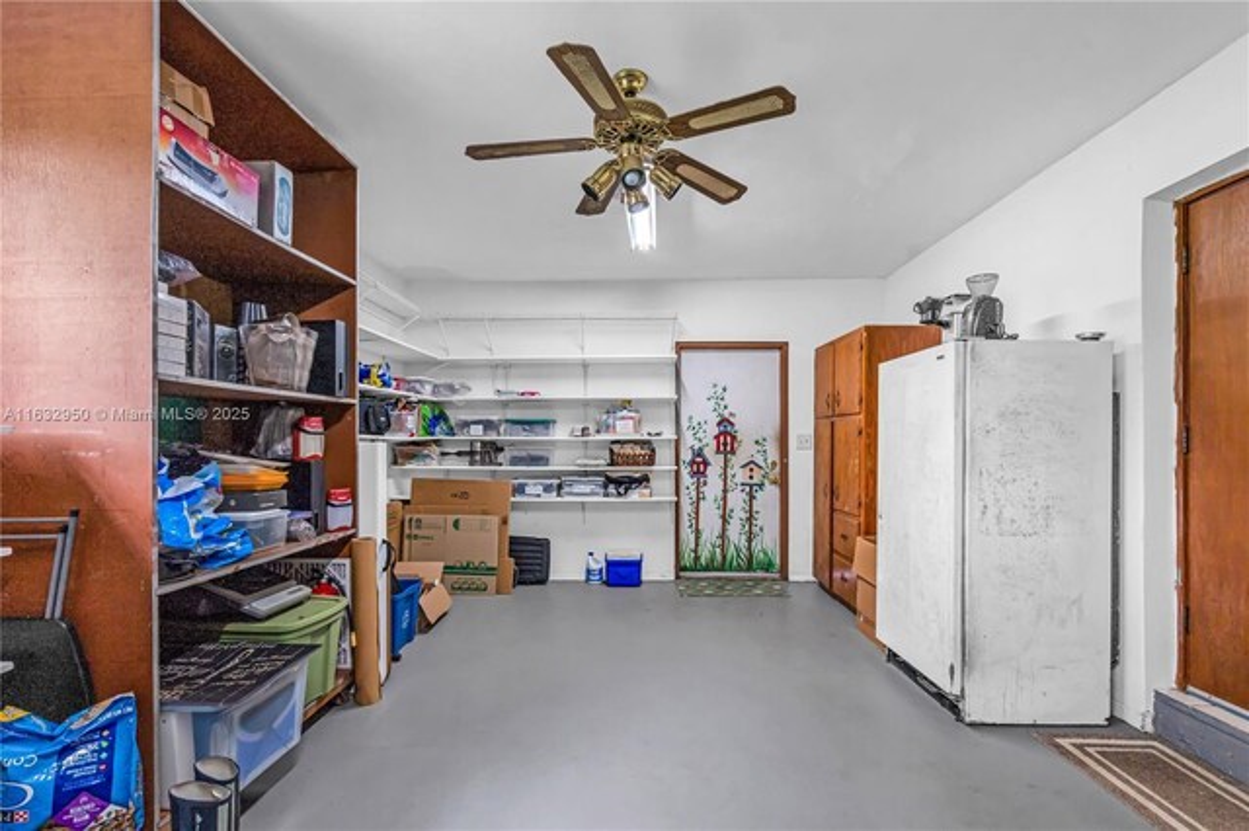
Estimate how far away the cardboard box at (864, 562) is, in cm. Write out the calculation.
Endpoints: (865, 537), (864, 580)
True size ≈ 28.5 cm
Size in the image = √((865 − 864)² + (580 − 537)²) = 43 px
Focal length ≈ 570 px
Depth = focal length × true size ÷ size in the image = 570 × 28.5 ÷ 43 = 377.8 cm
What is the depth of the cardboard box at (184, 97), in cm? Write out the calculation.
Endpoints: (161, 61), (212, 127)
True size ≈ 25.5 cm
Size in the image = √((212 − 161)² + (127 − 61)²) = 83 px
Depth = focal length × true size ÷ size in the image = 570 × 25.5 ÷ 83 = 175.1 cm
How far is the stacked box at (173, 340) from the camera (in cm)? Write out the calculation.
Endpoints: (173, 296), (173, 376)
True size ≈ 23.0 cm
Size in the image = 376 − 296 = 80 px
Depth = focal length × true size ÷ size in the image = 570 × 23.0 ÷ 80 = 163.9 cm
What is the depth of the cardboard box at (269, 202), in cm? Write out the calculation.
Endpoints: (269, 160), (285, 245)
True size ≈ 32.7 cm
Size in the image = √((285 − 269)² + (245 − 160)²) = 86 px
Depth = focal length × true size ÷ size in the image = 570 × 32.7 ÷ 86 = 216.7 cm
